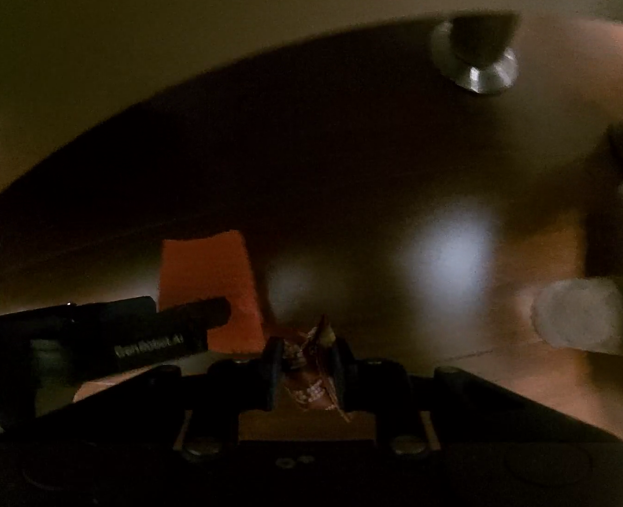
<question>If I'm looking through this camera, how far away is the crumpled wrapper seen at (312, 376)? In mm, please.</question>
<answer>Around 130mm.</answer>
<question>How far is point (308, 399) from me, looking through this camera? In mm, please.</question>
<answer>It's about 132mm away.</answer>
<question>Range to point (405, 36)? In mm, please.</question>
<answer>Around 251mm.</answer>
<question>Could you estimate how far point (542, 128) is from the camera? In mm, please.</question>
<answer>The camera is 222mm from point (542, 128).</answer>
